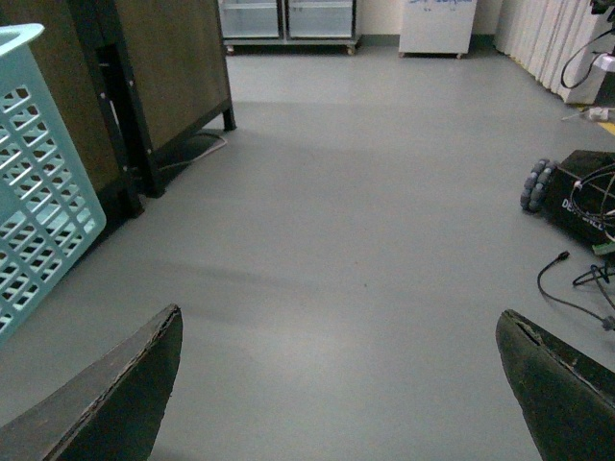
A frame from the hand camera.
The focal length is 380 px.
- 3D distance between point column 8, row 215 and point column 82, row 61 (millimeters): 793
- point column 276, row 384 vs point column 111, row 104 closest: point column 276, row 384
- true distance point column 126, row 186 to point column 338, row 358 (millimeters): 781
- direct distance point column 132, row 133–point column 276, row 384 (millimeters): 823
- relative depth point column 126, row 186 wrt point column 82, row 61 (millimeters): 181
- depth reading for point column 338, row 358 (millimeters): 711
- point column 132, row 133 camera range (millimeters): 1086
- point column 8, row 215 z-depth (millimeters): 296
